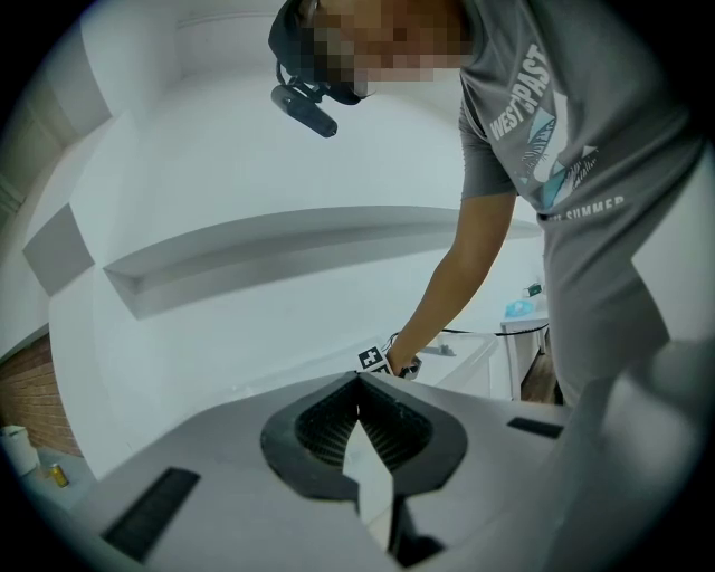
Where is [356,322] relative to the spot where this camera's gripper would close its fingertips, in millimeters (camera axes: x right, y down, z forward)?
(-12, 48, 347)

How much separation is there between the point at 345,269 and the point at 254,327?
0.276 m

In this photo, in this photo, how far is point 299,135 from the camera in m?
0.373

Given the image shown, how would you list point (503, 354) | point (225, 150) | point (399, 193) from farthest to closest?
1. point (503, 354)
2. point (399, 193)
3. point (225, 150)

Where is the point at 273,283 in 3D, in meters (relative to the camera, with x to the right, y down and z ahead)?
(-0.205, -0.006, 0.381)

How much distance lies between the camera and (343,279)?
1.489ft

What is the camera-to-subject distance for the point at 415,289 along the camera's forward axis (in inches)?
21.68

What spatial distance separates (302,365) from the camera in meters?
0.387

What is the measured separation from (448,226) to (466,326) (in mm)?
457

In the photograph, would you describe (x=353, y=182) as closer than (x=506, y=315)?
Yes

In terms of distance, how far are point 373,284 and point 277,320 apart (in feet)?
0.909

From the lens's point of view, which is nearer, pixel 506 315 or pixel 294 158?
pixel 294 158

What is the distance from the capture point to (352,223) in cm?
46.8

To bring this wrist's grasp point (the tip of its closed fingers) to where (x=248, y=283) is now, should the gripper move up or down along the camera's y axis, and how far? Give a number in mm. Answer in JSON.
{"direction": "up", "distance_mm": 59}

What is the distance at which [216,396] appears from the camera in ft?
0.971

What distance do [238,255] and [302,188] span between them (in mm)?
219

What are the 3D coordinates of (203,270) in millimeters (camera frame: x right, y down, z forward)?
(-365, -35, 316)

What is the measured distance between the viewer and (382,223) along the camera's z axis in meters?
0.525

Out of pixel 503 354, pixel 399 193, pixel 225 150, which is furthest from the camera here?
pixel 503 354

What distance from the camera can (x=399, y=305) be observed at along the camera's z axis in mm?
518

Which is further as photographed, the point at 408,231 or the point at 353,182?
the point at 408,231

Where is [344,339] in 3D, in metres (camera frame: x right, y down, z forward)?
(-0.036, 0.144, 0.438)

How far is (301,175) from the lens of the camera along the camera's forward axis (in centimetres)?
35.3

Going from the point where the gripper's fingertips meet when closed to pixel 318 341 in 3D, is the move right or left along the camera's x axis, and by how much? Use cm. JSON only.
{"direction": "left", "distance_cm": 10.8}

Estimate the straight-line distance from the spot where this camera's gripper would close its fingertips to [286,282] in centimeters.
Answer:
34.4

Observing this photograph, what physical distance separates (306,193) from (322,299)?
0.855 ft

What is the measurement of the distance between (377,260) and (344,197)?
0.206 m
